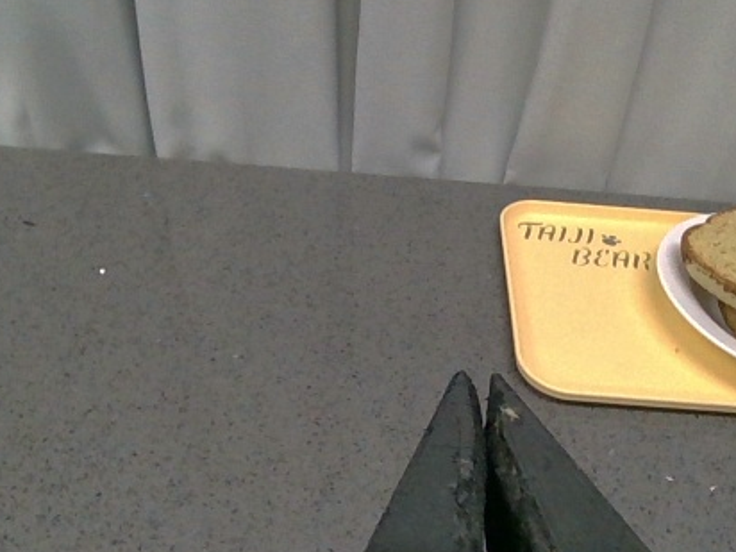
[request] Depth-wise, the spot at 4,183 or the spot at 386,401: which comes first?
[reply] The spot at 386,401
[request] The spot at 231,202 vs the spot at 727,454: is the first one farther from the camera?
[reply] Yes
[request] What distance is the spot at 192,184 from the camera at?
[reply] Approximately 653 millimetres
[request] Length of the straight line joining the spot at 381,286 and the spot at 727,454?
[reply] Approximately 260 millimetres
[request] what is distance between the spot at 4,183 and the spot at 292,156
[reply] Approximately 255 millimetres
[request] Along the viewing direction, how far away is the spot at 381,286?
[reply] Approximately 540 millimetres
